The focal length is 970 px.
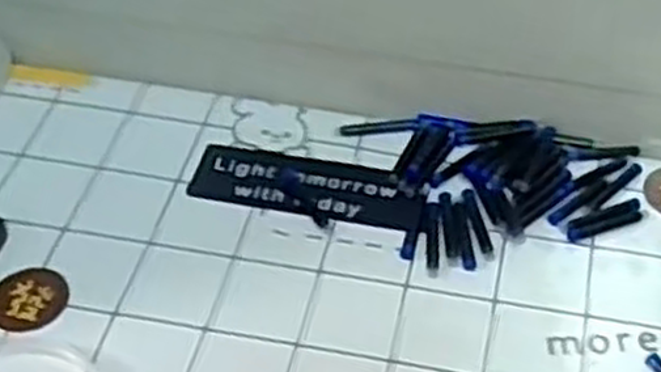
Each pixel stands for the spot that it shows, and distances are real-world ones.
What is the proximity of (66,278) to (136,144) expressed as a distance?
107mm

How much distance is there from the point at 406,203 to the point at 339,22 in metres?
0.117

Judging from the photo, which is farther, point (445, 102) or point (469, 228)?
point (445, 102)

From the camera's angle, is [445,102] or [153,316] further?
[445,102]

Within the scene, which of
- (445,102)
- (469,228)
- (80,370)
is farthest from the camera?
(445,102)

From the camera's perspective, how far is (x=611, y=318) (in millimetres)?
502

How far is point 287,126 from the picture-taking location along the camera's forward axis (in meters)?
0.612

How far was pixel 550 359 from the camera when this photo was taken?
0.485 meters

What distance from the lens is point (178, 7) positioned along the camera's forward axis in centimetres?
60.7

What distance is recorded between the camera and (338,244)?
54.3 centimetres

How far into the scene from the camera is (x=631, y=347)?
48.8 centimetres

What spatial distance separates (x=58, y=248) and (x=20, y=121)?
0.116 meters

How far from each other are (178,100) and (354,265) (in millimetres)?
177

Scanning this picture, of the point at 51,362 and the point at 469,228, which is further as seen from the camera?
the point at 469,228

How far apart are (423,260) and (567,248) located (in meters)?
0.082

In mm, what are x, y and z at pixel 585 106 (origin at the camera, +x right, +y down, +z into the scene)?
(154, -48, 581)

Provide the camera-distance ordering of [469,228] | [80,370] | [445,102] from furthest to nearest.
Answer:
[445,102]
[469,228]
[80,370]

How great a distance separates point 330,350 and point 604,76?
9.16 inches

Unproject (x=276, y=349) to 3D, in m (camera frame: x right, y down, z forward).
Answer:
(-0.027, 0.083, 0.497)

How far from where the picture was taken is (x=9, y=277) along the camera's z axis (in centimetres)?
53.6

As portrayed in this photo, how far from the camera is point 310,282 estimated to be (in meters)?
0.525

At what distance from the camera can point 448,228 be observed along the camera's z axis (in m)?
0.547

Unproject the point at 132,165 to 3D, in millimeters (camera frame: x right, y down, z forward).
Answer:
(-117, -12, 595)
